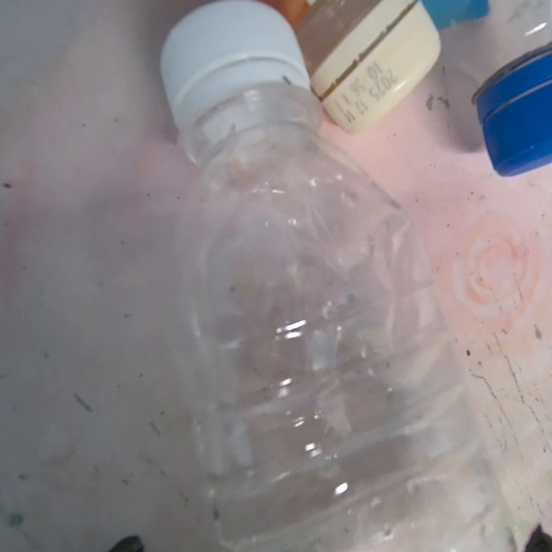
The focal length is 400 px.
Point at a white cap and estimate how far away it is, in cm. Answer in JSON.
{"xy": [233, 45], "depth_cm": 8.4}
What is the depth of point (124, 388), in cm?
10.0
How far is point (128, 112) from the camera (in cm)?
10.2
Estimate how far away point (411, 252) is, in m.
0.13
